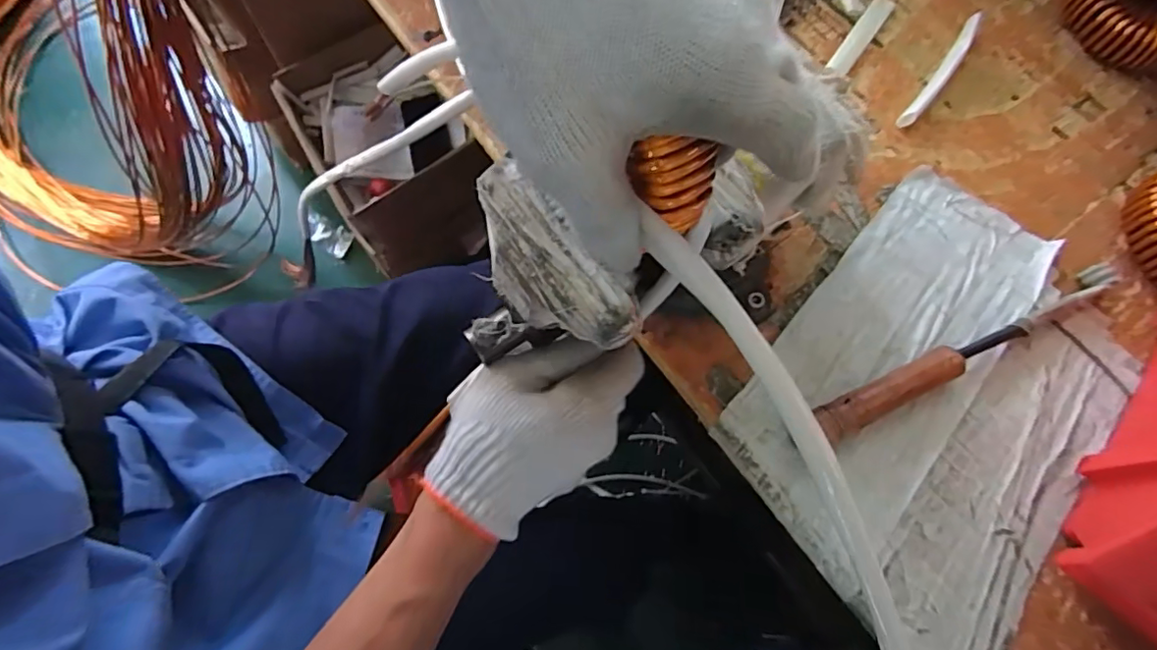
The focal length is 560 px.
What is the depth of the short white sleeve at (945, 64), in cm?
46.0
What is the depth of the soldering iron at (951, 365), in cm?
37.0
